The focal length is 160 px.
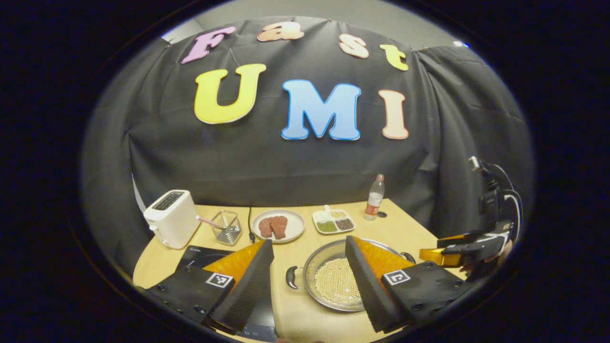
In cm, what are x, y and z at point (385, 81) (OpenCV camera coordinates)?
(46.5, -60.8, 63.4)

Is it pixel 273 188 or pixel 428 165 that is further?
pixel 428 165

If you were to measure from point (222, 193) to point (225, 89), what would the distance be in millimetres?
586

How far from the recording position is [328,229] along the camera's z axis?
567 mm

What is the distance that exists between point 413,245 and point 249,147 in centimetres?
84.5

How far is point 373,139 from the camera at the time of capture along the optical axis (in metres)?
0.72

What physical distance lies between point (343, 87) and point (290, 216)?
0.75 m

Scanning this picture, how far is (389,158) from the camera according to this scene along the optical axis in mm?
758

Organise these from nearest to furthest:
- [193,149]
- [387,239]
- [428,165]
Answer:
[387,239], [193,149], [428,165]

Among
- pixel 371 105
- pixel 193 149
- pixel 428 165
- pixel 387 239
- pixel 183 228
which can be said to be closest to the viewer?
pixel 183 228

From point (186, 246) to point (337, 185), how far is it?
2.526 feet

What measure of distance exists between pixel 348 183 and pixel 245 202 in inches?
21.32

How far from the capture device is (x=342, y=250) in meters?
0.41

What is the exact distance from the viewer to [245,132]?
624mm

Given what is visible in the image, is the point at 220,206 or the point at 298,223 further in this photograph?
the point at 220,206

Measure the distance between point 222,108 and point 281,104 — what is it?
0.918ft

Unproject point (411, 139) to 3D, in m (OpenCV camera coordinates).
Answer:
(0.654, -0.235, 0.743)

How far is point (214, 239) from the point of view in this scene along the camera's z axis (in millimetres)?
473

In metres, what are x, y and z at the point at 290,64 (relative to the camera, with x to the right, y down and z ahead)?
(-0.069, -0.610, 0.560)

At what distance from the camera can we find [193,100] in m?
0.51

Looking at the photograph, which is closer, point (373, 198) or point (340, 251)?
point (340, 251)

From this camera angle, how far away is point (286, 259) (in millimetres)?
422

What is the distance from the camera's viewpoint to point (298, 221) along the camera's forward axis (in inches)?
24.67
